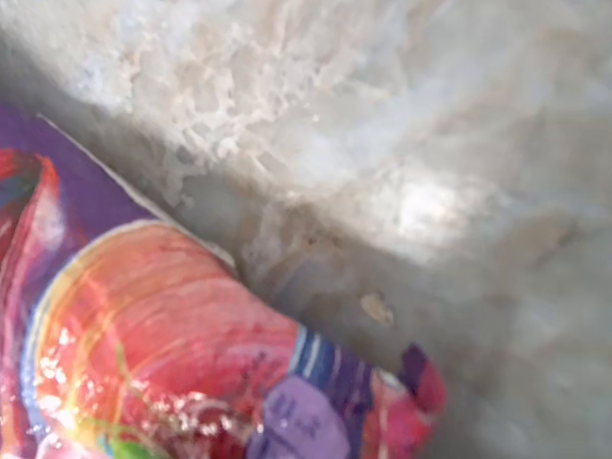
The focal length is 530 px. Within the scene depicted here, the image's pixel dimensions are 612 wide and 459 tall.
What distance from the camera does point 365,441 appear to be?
7.0 cm

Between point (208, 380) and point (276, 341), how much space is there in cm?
1.1

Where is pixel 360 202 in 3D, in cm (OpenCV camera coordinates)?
(0.7, -0.4, 7.4)

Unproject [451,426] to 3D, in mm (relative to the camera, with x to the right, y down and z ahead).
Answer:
(21, 27, 80)

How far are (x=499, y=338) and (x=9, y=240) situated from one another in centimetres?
8.3

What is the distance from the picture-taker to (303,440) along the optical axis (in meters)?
0.069

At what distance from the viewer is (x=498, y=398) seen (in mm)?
72

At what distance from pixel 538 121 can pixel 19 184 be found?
89 millimetres

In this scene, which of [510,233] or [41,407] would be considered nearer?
[510,233]

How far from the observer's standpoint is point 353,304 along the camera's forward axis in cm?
8.2

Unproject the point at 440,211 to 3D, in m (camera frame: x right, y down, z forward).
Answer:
(0.016, -0.002, 0.067)

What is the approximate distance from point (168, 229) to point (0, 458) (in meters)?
0.053

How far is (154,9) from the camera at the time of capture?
8.4 cm

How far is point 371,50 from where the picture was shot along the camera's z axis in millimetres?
64

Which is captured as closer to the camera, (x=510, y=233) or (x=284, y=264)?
(x=510, y=233)

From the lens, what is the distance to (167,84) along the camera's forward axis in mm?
89

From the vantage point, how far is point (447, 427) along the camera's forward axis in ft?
0.263

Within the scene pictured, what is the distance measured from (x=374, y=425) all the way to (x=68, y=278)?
0.054 metres

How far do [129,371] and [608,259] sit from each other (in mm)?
64

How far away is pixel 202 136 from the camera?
8.9cm

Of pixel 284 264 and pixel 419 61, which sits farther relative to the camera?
pixel 284 264
